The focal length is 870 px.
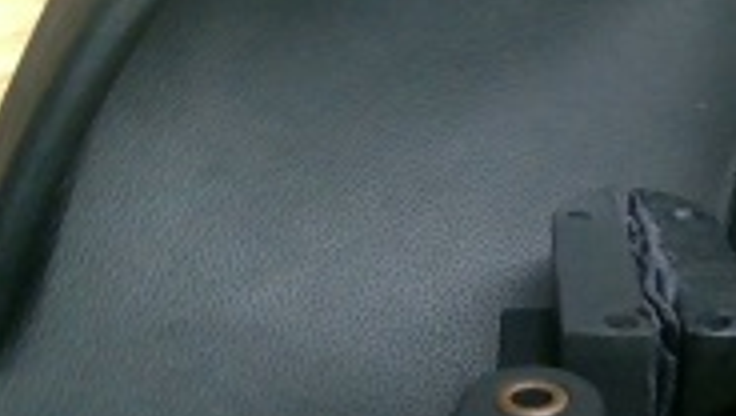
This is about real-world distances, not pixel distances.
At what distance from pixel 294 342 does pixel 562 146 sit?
56 millimetres

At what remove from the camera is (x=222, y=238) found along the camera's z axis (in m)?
0.128

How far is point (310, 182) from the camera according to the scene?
13.5 centimetres

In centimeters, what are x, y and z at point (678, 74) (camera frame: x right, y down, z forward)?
(5.7, -2.5, 15.4)

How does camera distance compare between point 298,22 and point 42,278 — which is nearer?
point 42,278

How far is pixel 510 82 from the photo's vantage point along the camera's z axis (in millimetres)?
150

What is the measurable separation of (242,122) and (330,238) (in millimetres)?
22

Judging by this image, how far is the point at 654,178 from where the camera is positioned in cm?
14.5

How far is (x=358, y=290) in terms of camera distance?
0.431 ft

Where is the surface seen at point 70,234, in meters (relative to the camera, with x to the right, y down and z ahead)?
(-0.038, 0.004, 0.125)

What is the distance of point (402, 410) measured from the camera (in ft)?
0.415

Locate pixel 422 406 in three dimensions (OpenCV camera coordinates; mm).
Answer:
(8, 29, 128)

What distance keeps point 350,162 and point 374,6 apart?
0.096 ft

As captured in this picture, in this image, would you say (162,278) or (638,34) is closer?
(162,278)

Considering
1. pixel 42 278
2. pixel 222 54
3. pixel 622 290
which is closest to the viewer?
pixel 622 290

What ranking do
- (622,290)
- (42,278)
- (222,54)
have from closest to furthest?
(622,290)
(42,278)
(222,54)

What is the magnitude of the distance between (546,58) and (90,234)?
0.260 ft

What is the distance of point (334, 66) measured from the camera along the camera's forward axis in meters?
0.144

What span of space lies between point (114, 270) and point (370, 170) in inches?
1.56

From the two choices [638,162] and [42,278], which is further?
[638,162]

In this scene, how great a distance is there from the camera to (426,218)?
13.9 centimetres

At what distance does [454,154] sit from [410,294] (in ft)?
0.083

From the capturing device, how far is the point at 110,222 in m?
0.126
